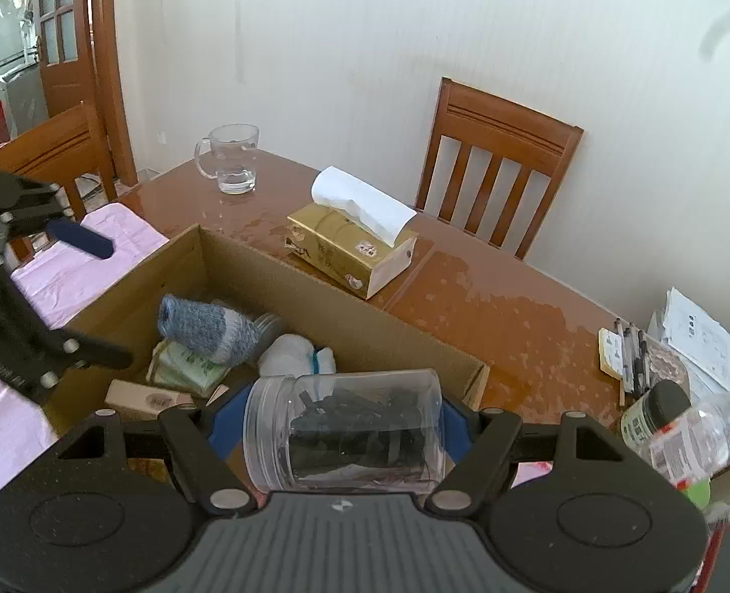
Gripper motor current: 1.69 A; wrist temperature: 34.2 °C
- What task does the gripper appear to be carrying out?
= Moving a clear plastic jar
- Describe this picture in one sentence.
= A black gripper holds a clear jar with dark contents over an open cardboard box of assorted items on a wooden dining table, with a tissue box, a glass mug and wooden chairs nearby.
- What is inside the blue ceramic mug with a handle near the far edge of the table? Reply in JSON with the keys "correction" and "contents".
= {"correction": "The mug is clear glass, not blue ceramic", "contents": "a little clear liquid"}
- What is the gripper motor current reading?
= 1.69 A
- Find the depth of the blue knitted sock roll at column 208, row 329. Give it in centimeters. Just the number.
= 26.9
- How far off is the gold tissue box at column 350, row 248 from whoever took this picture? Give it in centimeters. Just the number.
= 41.2
